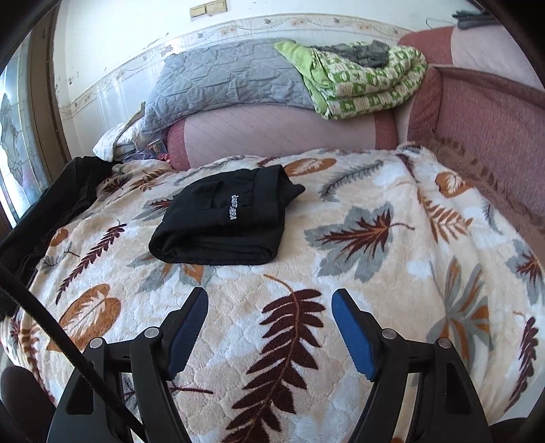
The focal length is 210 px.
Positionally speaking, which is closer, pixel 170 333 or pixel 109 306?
pixel 170 333

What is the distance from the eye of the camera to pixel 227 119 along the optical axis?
568 millimetres

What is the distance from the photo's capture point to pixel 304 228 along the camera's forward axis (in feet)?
0.937

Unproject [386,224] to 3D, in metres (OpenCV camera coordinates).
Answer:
(0.161, -0.014, 0.256)

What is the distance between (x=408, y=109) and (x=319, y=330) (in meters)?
0.719

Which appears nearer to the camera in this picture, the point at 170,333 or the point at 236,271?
the point at 170,333

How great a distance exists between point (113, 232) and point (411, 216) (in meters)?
0.526

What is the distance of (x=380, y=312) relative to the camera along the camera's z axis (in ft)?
0.536

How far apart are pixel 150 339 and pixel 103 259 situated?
12.77 inches

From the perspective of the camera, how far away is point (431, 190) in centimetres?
32.3

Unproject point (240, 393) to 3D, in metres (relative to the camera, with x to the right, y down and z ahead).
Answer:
(-0.021, 0.120, 0.124)

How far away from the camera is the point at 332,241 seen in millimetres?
257

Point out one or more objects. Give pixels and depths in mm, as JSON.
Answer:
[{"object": "folded black pants", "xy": [224, 224], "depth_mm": 245}, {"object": "green quilt", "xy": [360, 81], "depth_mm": 394}]

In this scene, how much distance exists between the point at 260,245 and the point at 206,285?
0.248 feet

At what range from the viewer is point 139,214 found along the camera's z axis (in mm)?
387

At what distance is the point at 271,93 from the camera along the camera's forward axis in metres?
0.513

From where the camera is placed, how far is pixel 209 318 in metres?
0.186

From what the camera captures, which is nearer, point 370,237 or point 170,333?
point 170,333
